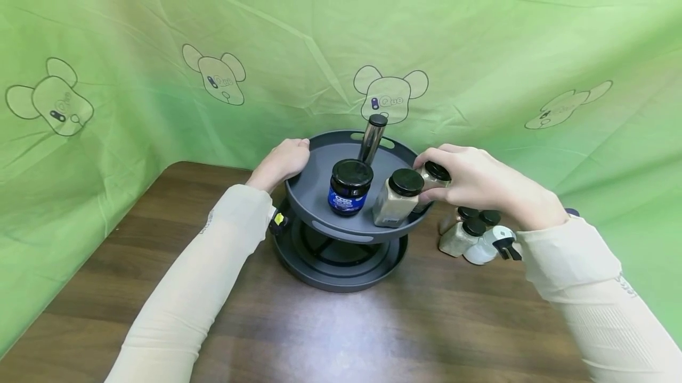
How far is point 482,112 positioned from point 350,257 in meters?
0.396

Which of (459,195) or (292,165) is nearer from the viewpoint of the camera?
(459,195)

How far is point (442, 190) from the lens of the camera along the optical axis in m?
0.324

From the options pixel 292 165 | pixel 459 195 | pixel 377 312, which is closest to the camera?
pixel 459 195

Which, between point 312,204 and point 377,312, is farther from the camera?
point 377,312

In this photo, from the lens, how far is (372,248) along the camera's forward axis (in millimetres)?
559

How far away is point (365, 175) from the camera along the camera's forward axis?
33.1cm

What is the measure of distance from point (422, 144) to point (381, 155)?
92 millimetres

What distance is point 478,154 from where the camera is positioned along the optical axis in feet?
0.962

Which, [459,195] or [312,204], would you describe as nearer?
[459,195]

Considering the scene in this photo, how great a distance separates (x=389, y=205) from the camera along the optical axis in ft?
1.093

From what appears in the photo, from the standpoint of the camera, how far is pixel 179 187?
1.979ft

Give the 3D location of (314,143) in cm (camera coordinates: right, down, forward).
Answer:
(-4.2, -10.1, 48.1)

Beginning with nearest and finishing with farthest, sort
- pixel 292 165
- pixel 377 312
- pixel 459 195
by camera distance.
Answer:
pixel 459 195, pixel 292 165, pixel 377 312

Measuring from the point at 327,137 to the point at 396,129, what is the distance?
0.135 meters

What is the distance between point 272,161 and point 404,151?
0.866 ft

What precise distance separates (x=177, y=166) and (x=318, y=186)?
46.7 cm

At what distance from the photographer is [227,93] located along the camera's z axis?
0.486 meters

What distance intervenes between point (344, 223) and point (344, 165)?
103mm

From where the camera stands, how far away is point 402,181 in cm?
30.6

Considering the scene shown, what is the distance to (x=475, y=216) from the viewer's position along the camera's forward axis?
531mm

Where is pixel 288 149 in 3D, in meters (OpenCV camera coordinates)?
(-0.074, -0.070, 0.381)

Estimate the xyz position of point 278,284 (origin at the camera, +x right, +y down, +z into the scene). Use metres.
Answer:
(-0.113, 0.208, 0.489)
